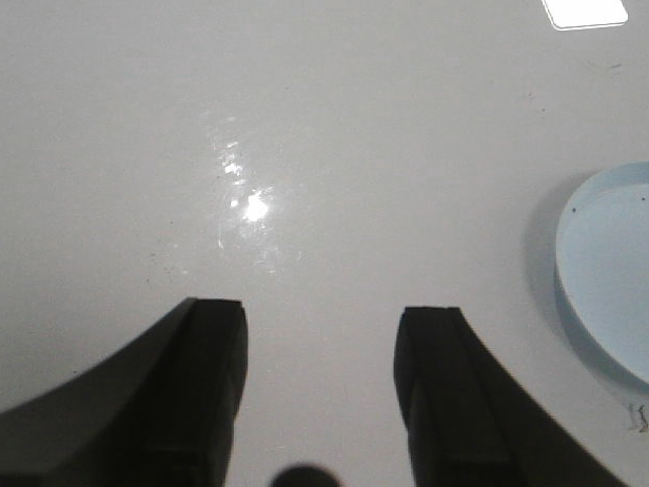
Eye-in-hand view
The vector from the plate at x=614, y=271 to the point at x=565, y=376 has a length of 0.093 meters.
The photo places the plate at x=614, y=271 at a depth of 0.391 meters.
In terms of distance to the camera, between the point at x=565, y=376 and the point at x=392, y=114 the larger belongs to the point at x=392, y=114.
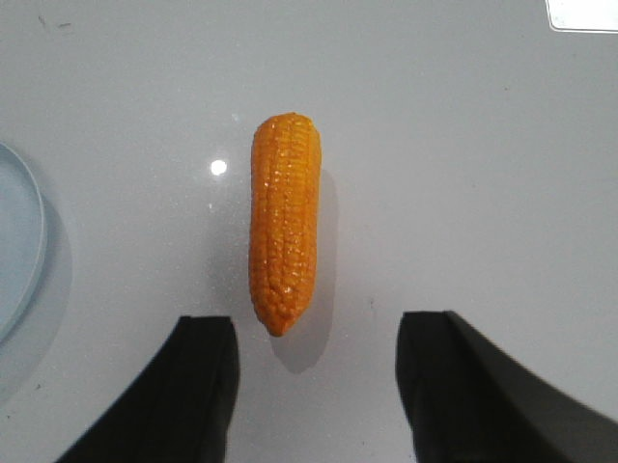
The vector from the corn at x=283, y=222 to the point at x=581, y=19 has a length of 0.295 meters.
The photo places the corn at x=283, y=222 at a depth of 0.269 meters.
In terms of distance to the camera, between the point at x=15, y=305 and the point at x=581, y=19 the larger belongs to the point at x=581, y=19.
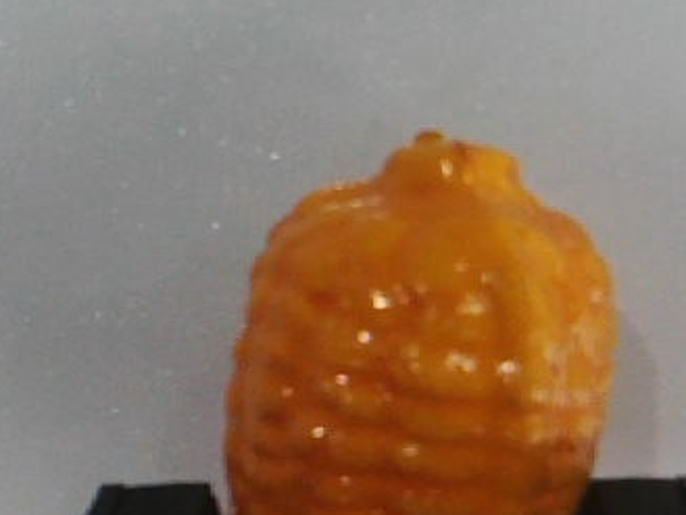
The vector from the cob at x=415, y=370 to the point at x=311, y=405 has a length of 0.011 meters.
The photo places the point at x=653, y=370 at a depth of 0.146 meters.
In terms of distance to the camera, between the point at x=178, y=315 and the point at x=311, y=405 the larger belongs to the point at x=178, y=315.
